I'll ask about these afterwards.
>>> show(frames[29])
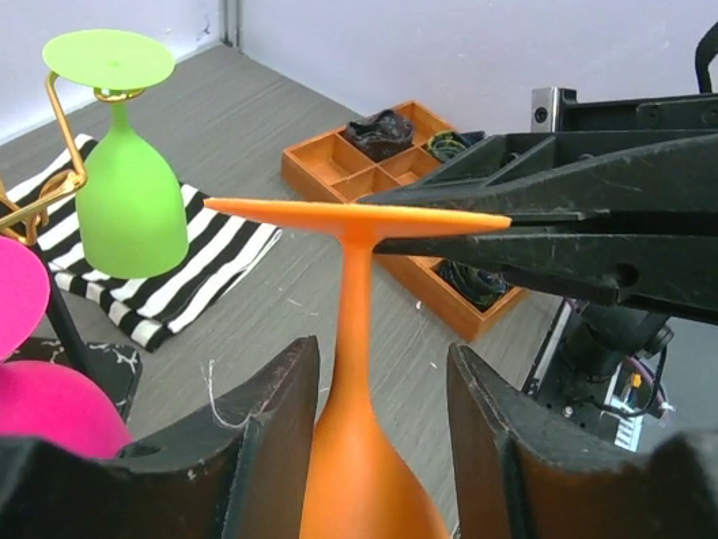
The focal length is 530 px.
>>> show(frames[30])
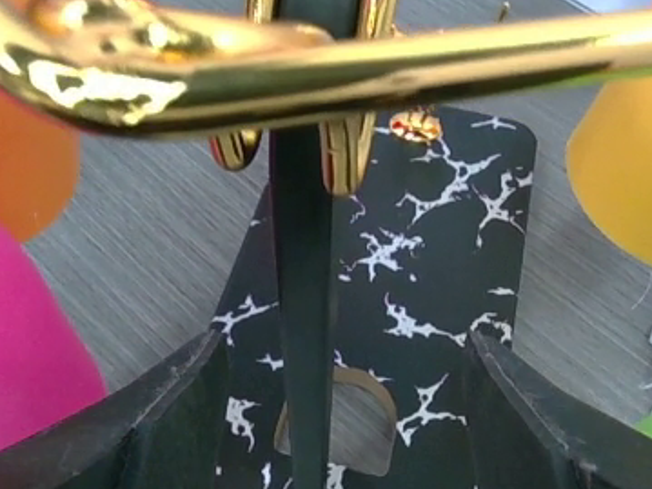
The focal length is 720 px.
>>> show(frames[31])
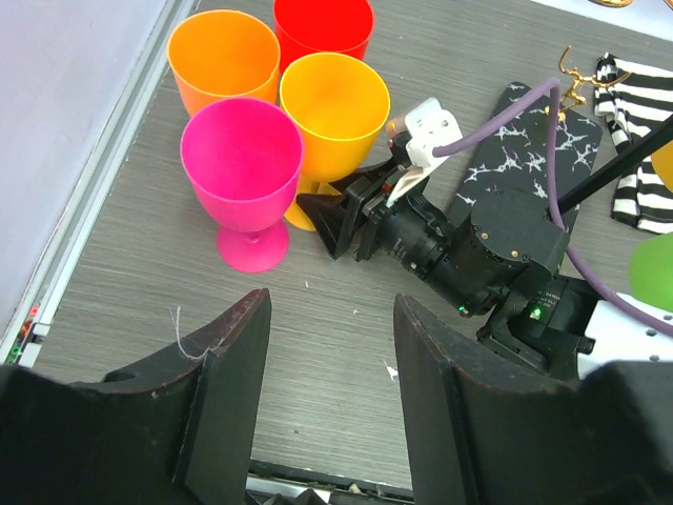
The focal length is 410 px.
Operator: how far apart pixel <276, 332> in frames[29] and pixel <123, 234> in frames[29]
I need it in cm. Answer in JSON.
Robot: {"value_cm": 21.3}
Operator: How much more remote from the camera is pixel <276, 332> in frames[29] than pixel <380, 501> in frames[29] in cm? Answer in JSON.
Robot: {"value_cm": 44.2}
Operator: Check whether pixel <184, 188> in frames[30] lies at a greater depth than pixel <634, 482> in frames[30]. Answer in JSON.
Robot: {"value": true}
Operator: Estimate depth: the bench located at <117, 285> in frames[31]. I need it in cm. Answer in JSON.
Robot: {"value_cm": 39.4}
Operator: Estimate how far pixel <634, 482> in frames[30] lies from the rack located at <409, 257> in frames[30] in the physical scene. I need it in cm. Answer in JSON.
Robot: {"value_cm": 28.9}
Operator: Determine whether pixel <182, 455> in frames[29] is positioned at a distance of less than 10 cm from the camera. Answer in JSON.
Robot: {"value": true}
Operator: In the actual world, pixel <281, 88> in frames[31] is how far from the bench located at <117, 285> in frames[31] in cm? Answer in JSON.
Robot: {"value_cm": 24.7}
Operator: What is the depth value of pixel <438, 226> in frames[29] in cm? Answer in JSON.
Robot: {"value_cm": 12.8}
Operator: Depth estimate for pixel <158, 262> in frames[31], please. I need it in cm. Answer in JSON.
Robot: {"value_cm": 40.8}
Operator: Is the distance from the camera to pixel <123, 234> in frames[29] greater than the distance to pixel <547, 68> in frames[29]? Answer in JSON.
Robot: {"value": false}
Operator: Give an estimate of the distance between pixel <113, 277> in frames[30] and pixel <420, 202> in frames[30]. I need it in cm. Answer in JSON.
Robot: {"value_cm": 16.5}
